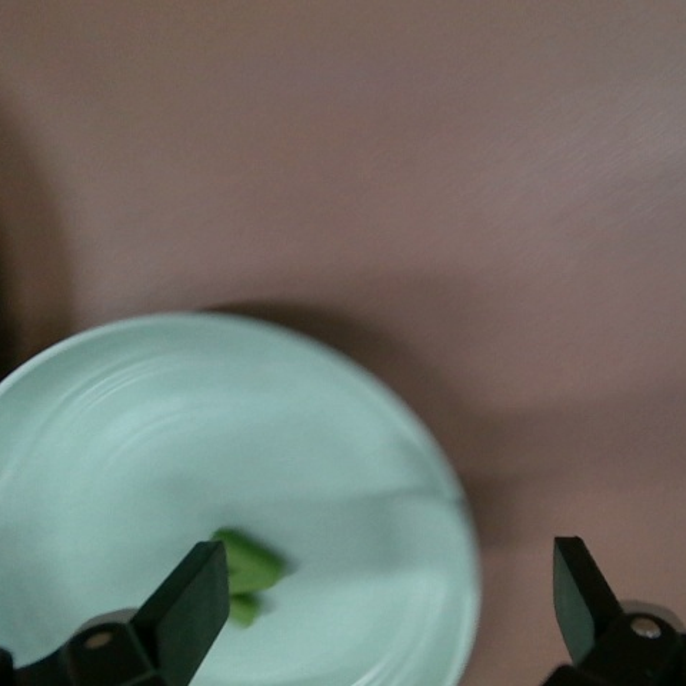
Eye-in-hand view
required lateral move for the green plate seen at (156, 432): left
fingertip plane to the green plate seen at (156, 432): 0.054 metres
